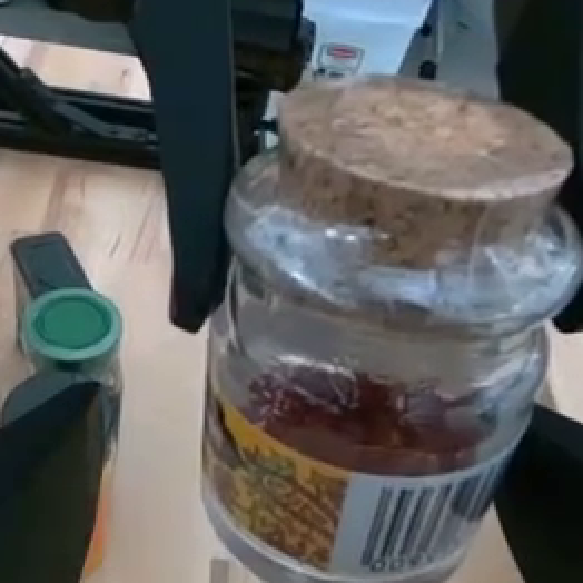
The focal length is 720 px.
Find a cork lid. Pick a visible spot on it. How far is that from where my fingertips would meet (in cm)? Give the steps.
Where the fingertips would meet: pixel (299, 419), depth ≈ 10.9 cm
Cork lid: pixel (421, 161), depth ≈ 7.0 cm
Forward = object depth - fingertip depth = 7.0 - 10.9 = -3.9 cm
Right of the fingertips ≈ 0.8 cm
Down from the fingertips ≈ -3.2 cm
Distance = √(forward² + right² + down²) = √((-3.9)² + 0.8² + (-3.2)²) = 5.1 cm
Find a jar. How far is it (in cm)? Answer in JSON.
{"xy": [408, 268], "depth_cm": 6.9}
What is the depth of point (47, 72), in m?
0.68
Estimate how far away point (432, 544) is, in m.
0.09
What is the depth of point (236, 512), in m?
0.09
